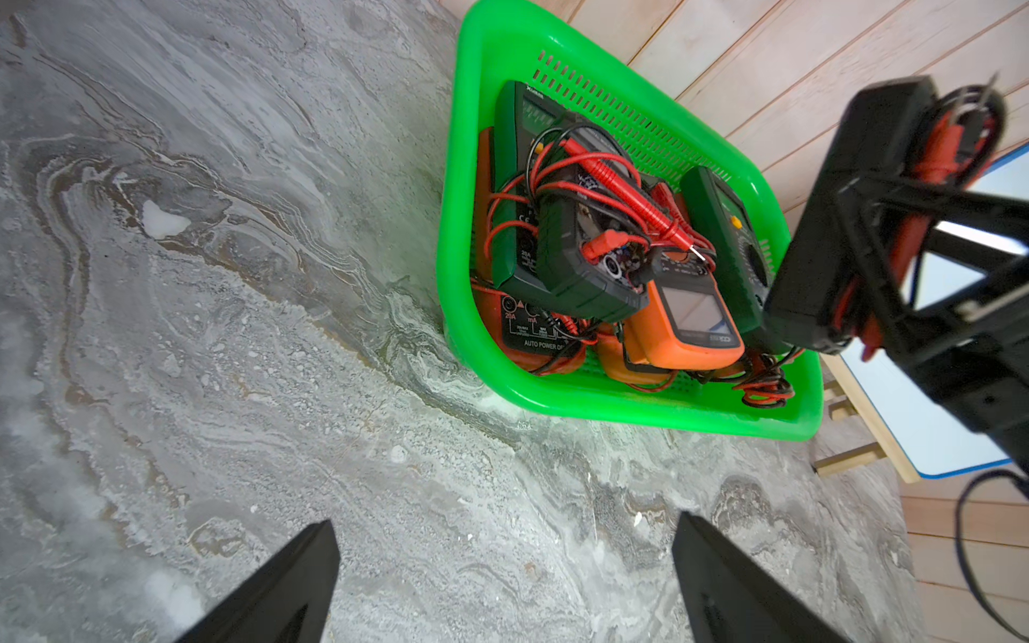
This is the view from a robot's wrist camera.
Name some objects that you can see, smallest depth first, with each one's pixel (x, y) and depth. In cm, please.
- orange multimeter: [686, 324], 23.9 cm
- green plastic basket: [500, 41], 24.0 cm
- orange multimeter: [527, 335], 25.0 cm
- green multimeter: [522, 112], 26.0 cm
- green multimeter: [744, 276], 28.6 cm
- orange multimeter: [613, 358], 29.9 cm

